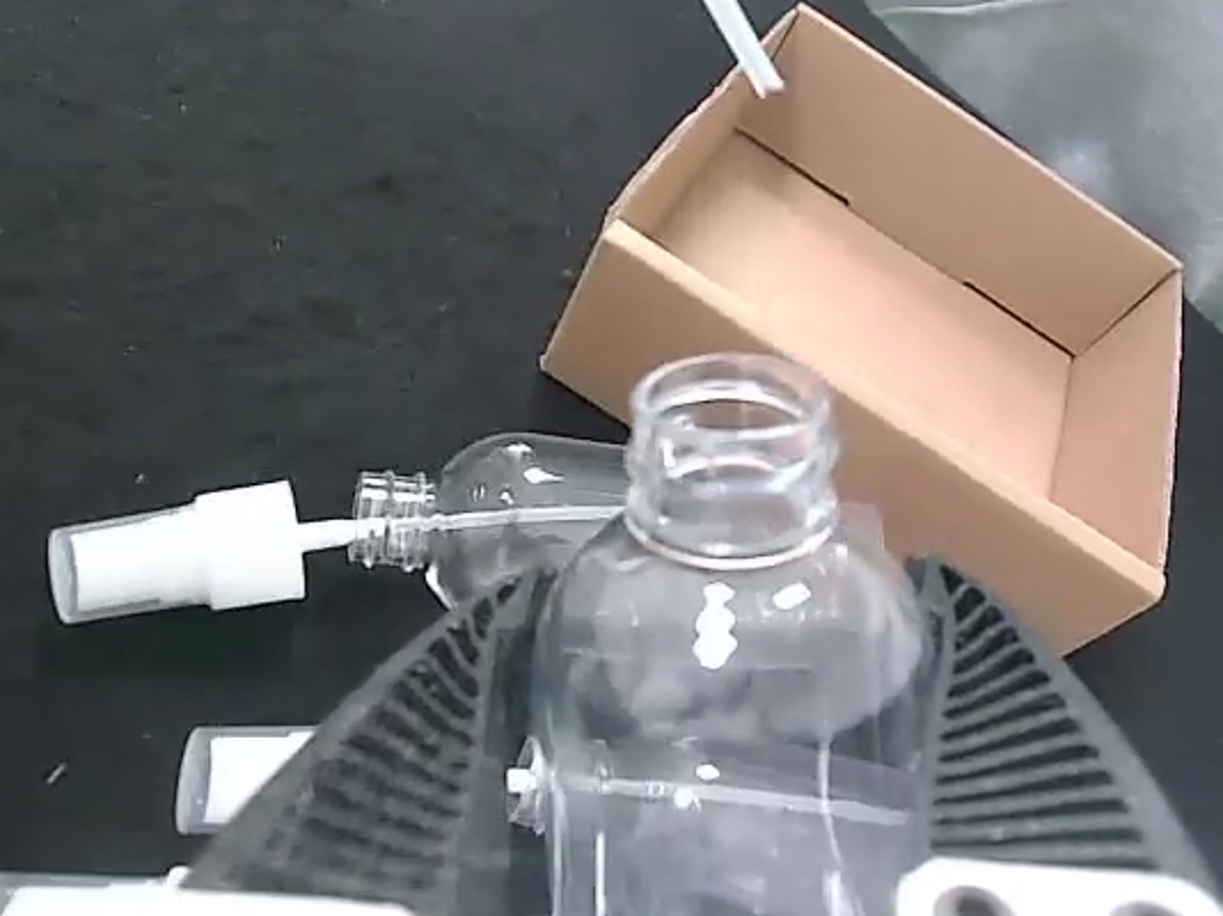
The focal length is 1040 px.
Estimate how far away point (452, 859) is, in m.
0.088
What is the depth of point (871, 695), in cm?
10.4
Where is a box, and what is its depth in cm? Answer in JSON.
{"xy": [885, 317], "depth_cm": 32.8}
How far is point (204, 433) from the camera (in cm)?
21.7
